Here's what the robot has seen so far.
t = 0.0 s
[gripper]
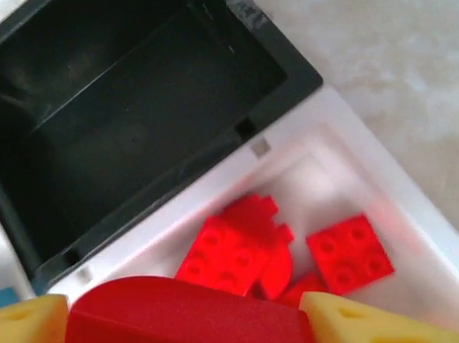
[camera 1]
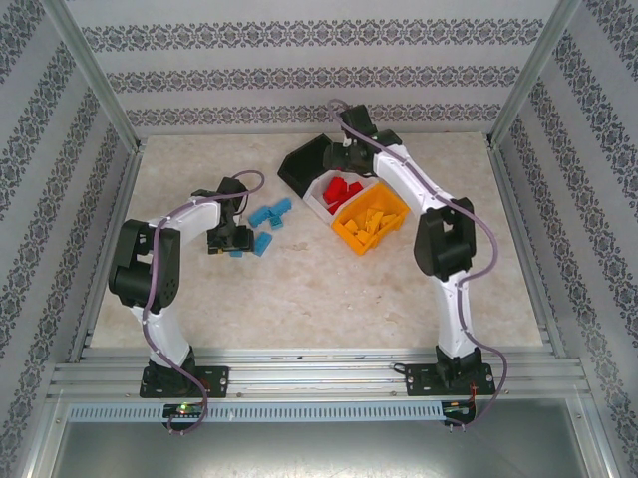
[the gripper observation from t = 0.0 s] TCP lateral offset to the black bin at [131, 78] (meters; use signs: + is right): -0.032
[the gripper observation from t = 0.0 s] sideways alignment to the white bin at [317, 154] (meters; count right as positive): +0.076
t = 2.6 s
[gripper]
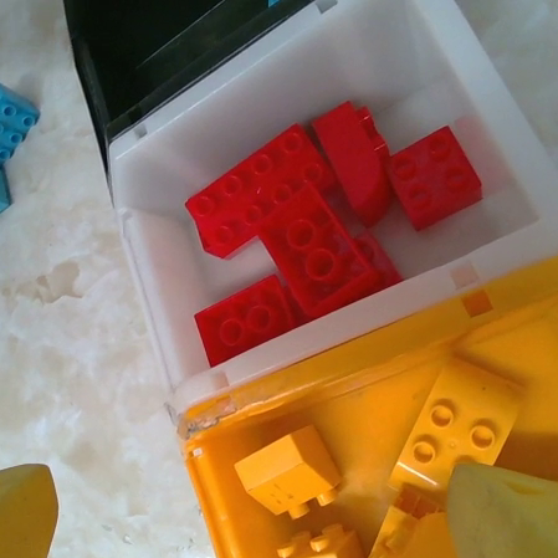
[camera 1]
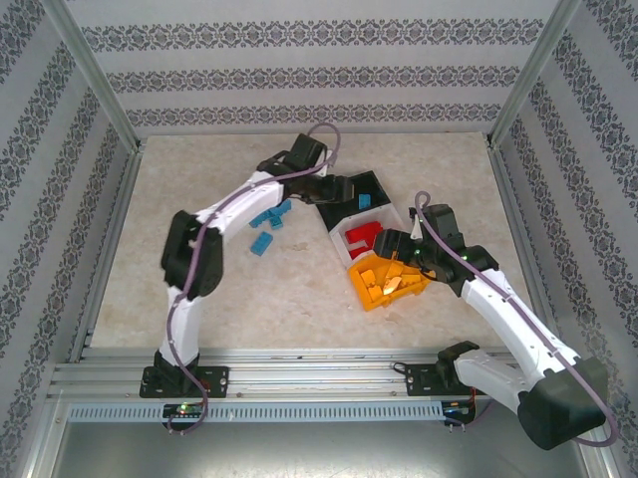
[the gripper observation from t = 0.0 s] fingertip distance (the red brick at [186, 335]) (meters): 0.020
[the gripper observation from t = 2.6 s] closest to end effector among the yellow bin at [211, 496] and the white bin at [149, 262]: yellow bin
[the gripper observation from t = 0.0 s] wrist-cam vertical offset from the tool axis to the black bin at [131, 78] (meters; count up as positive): +0.010
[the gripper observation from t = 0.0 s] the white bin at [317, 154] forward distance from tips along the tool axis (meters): 0.134
